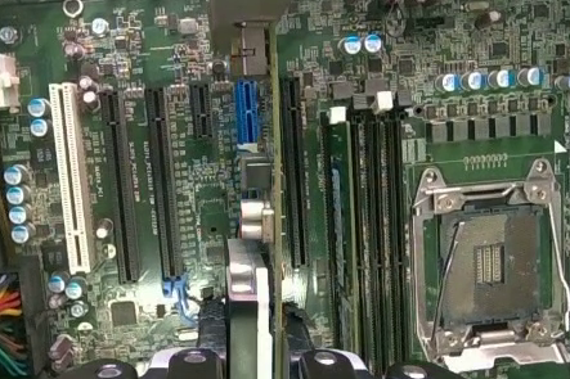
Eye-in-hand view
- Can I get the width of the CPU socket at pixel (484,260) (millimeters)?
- Somewhere near 75 mm.
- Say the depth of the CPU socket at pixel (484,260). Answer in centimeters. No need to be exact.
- It's 25 cm away.
